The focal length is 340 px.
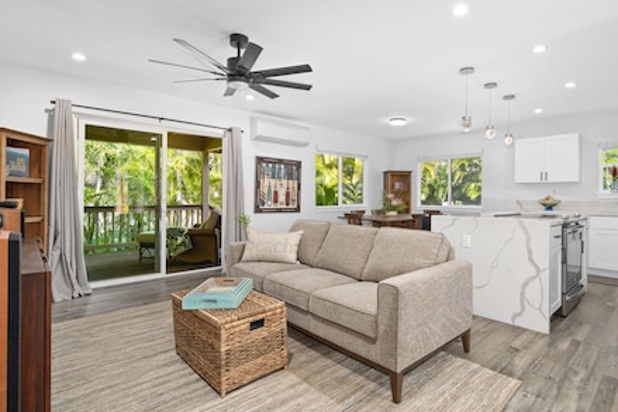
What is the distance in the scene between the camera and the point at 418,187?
24.7 feet

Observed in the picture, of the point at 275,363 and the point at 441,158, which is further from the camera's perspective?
the point at 441,158

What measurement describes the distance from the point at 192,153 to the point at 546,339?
6.50 metres

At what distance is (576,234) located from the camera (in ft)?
10.5

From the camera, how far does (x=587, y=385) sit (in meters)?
1.90

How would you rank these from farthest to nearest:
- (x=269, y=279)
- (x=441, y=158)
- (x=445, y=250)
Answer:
(x=441, y=158) → (x=269, y=279) → (x=445, y=250)

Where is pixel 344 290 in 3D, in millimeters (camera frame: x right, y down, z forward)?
(259, 586, 2358)

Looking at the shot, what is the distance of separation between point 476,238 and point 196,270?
3920 mm

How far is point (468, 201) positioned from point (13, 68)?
701 centimetres

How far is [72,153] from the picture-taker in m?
4.00

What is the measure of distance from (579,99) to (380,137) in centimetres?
386

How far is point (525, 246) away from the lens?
8.97 ft

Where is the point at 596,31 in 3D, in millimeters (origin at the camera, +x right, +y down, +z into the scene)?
(2341, -1417, 2573)

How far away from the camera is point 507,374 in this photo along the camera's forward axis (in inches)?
81.1

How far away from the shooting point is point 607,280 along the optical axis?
428cm

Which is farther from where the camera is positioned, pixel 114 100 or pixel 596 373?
pixel 114 100

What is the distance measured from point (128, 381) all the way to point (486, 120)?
593 cm

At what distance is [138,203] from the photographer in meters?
4.79

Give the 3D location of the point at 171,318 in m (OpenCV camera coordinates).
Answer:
(-1.23, 1.03, 3.26)

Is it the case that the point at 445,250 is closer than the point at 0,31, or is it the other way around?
the point at 445,250

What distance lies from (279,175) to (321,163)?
1.17 m

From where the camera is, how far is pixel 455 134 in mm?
6729

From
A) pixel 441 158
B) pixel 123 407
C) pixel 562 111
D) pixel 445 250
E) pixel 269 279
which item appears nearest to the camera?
pixel 123 407
